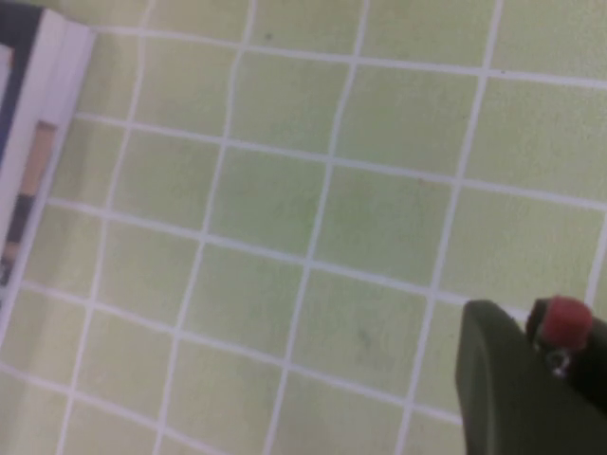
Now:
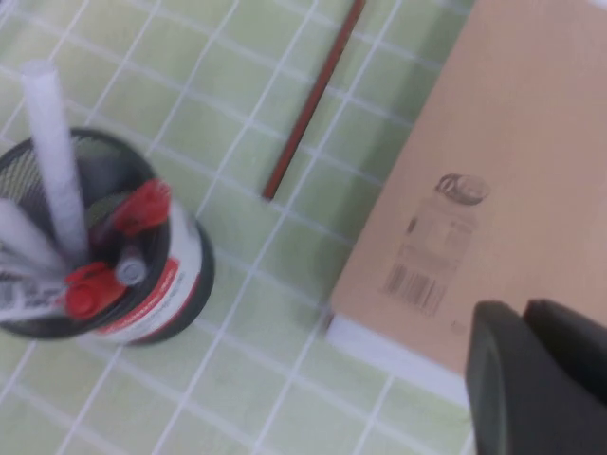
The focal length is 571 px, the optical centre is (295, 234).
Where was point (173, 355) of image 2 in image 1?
out of view
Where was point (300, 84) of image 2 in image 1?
out of view
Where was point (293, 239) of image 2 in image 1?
out of view
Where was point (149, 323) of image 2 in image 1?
out of view
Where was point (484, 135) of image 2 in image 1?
out of view
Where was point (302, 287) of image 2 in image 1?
out of view
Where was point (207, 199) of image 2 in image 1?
out of view
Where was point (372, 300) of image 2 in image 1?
out of view
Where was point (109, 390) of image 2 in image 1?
out of view
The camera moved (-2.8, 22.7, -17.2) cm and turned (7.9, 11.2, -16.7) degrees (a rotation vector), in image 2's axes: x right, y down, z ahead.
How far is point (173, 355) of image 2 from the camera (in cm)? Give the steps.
Match in image 1: out of view, so can't triangulate
Depth ≈ 32.3 cm
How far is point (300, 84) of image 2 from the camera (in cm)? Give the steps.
Match in image 1: out of view, so can't triangulate
Depth ≈ 35.6 cm
